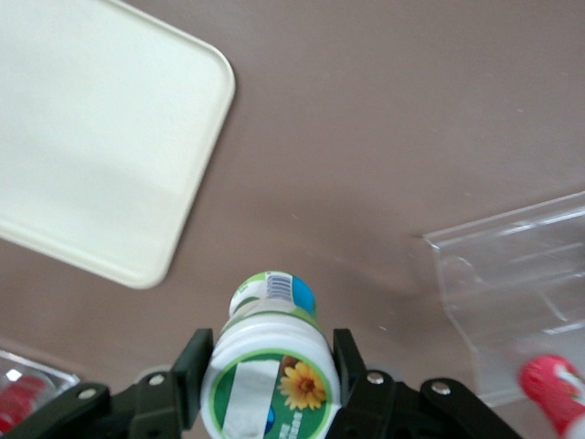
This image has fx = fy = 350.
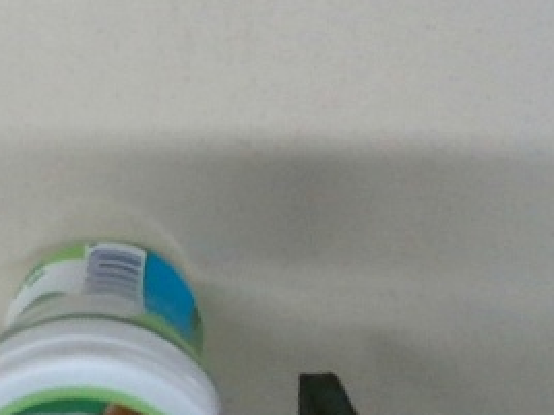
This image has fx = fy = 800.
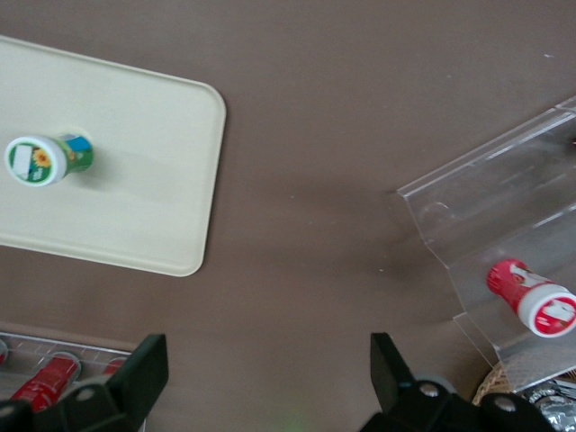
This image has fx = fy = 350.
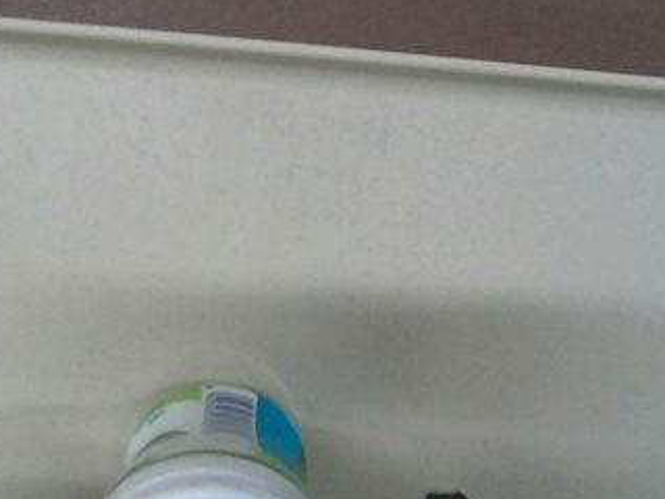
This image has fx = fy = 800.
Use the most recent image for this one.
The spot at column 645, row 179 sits 23.9 cm from the camera.
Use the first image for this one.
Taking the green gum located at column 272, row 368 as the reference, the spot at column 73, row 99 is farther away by 21.5 cm.
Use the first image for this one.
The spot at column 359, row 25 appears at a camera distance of 32.9 cm.
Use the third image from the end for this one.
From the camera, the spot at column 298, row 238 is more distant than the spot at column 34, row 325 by 7.4 cm.
